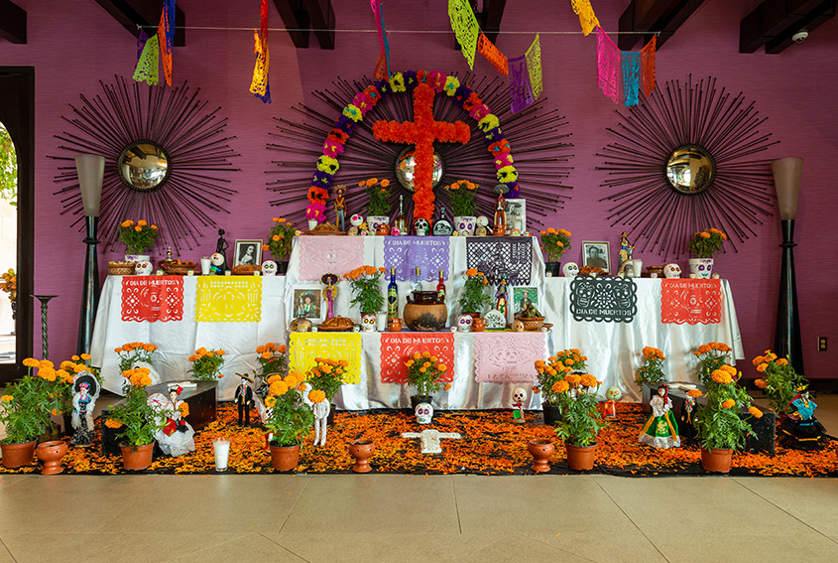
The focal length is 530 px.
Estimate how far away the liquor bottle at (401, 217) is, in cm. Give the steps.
Endpoints: (400, 194), (400, 234)
Actual span ~ 37.7 cm
Apparent span = 234 - 194 = 40 px
Distance from the camera = focal length * actual span / apparent span = 530 * 37.7 / 40 = 499.5 cm
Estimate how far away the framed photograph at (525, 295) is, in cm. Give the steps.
Endpoints: (518, 286), (518, 313)
Actual span ~ 24.0 cm
Apparent span = 313 - 286 = 27 px
Distance from the camera = focal length * actual span / apparent span = 530 * 24.0 / 27 = 471.1 cm
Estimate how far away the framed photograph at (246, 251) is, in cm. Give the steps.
Endpoints: (233, 253), (261, 253)
Actual span ~ 27.3 cm
Apparent span = 261 - 233 = 28 px
Distance from the camera = focal length * actual span / apparent span = 530 * 27.3 / 28 = 516.8 cm
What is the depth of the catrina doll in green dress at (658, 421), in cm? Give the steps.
Endpoints: (662, 384), (674, 447)
Actual span ~ 39.1 cm
Apparent span = sqrt((674 - 662)**2 + (447 - 384)**2) = 64 px
Distance from the camera = focal length * actual span / apparent span = 530 * 39.1 / 64 = 323.8 cm
